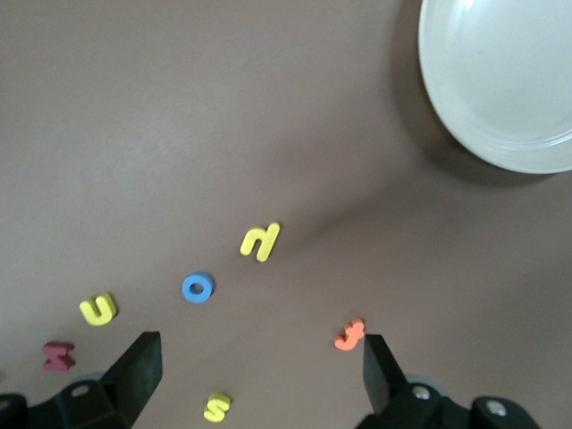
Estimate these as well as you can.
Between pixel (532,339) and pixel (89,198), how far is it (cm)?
40.7 cm.
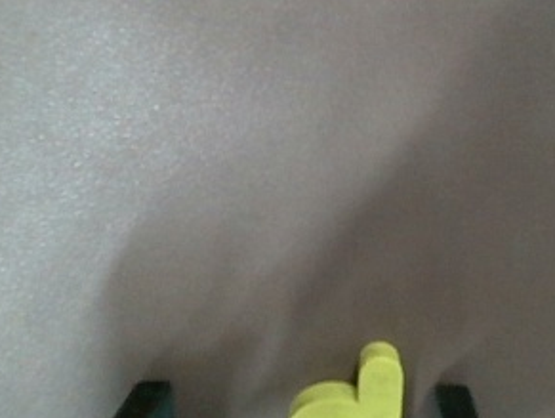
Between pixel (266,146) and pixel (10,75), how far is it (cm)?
5.1 cm.
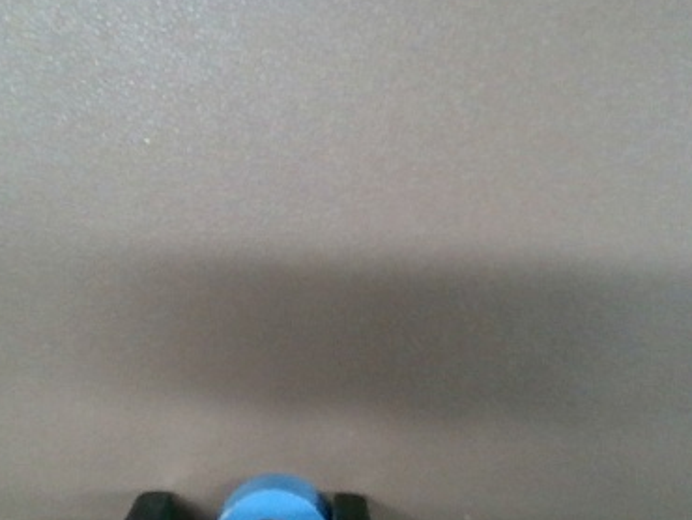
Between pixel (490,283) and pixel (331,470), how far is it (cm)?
5.2 cm.
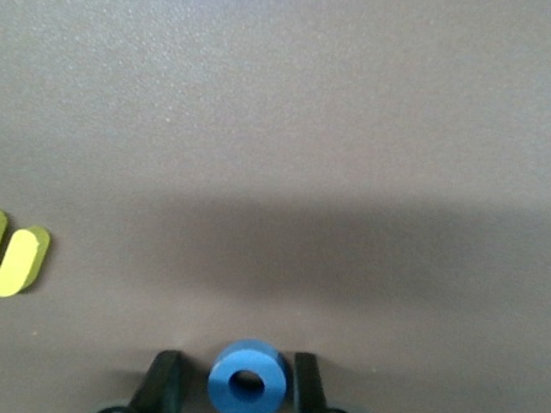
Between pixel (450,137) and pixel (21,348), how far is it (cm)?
15.4 cm.
